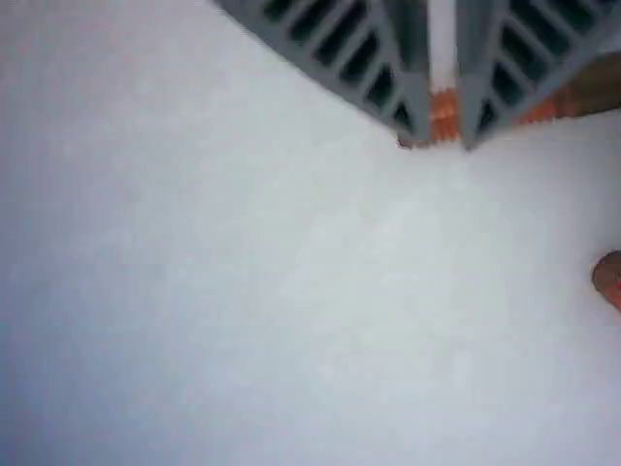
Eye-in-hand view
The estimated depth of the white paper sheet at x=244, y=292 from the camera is 19 centimeters.
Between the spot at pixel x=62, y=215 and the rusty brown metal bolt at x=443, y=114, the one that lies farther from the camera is the spot at pixel x=62, y=215.
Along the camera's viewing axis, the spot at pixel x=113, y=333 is 19 centimeters out.
